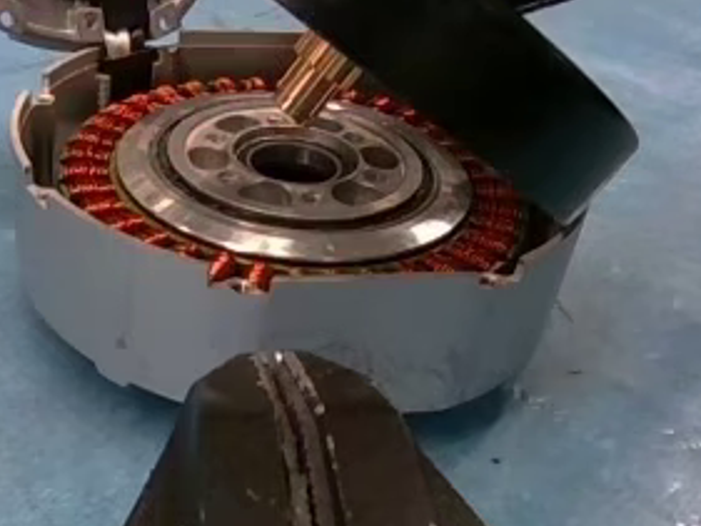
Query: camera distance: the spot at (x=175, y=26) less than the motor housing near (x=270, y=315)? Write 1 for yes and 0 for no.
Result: 0
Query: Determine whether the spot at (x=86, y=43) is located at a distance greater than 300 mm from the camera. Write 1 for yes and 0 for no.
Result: 0
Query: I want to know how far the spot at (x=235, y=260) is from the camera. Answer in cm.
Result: 13.8 cm
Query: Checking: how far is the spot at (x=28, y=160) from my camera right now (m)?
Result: 0.149 m
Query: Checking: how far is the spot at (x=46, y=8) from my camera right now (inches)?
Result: 6.8 in
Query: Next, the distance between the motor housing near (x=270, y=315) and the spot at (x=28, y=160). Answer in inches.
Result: 2.0 in
